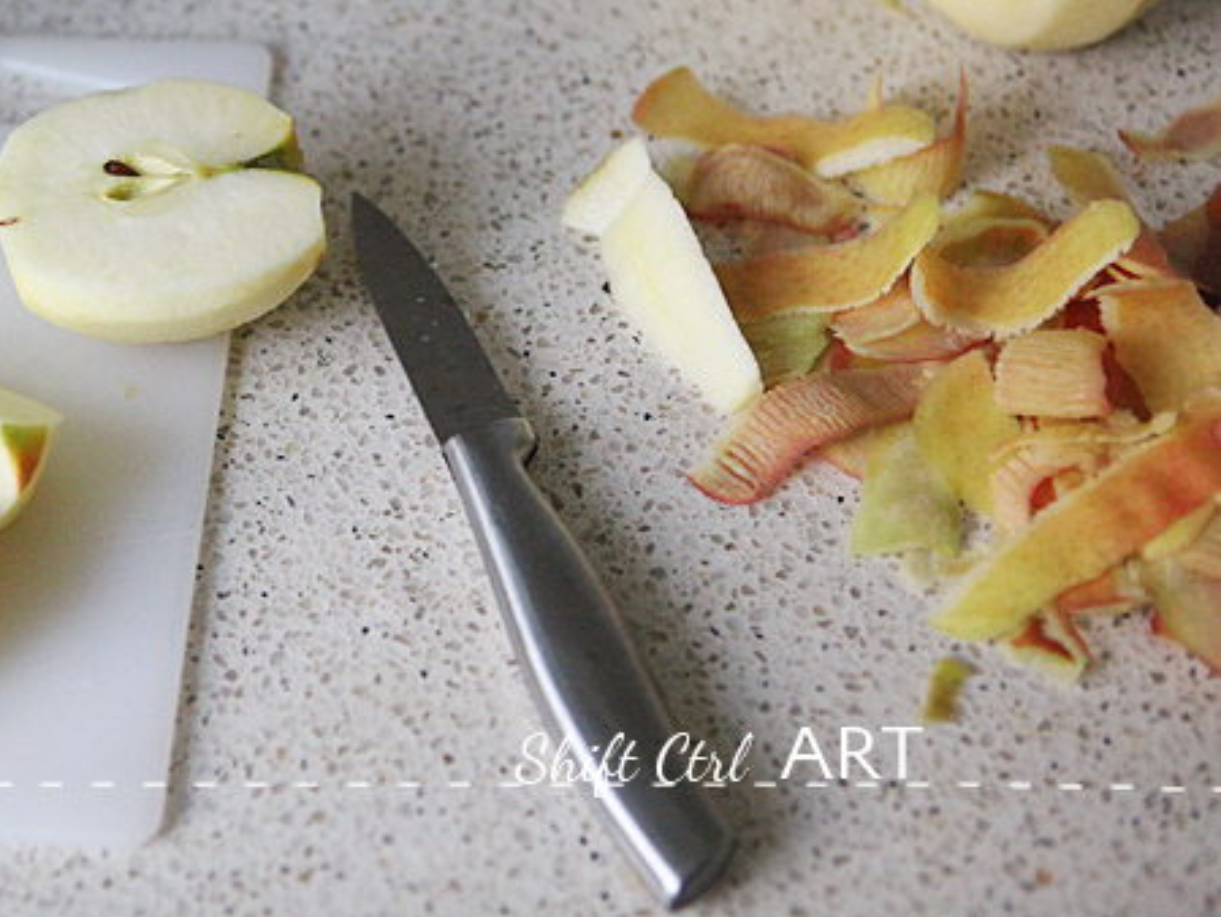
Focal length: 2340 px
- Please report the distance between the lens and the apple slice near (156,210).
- 55.3cm
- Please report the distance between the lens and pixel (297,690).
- 51.6cm
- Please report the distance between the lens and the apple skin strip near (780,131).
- 60.3cm
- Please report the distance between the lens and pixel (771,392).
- 54.8cm
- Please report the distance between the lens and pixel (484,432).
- 54.0cm
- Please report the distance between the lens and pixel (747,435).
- 54.2cm
